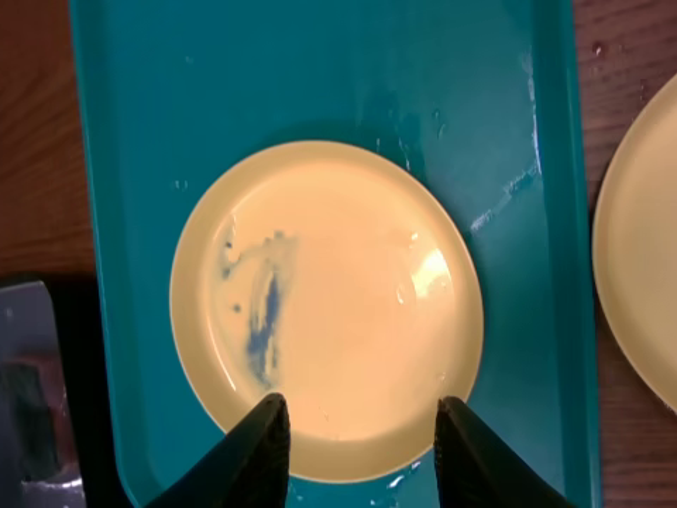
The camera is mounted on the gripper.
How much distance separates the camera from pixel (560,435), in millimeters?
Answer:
222
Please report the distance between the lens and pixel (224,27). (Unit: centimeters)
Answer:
28
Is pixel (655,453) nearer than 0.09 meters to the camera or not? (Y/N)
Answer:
N
